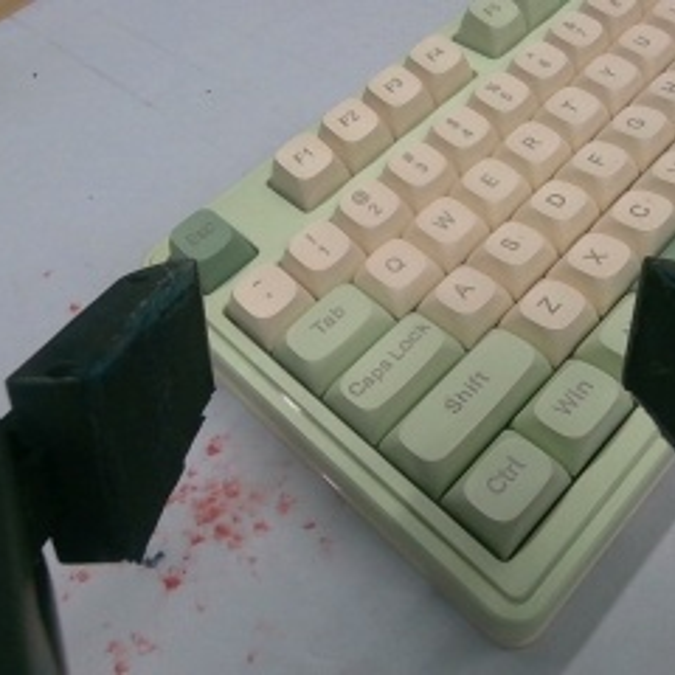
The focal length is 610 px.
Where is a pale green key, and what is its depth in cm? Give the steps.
Pixel: (468, 406)
Opposite edges: (406, 474), (526, 344)
Apparent size = sqrt((526 - 406)^2 + (474 - 344)^2) = 177 px
Physical size ≈ 4.0 cm
Distance = focal length * physical size / apparent size = 610 * 4.0 / 177 = 13.8 cm
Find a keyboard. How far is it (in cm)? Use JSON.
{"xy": [583, 136], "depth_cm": 17.8}
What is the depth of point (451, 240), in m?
0.160
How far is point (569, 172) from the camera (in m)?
0.169
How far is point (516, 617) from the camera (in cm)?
12.0
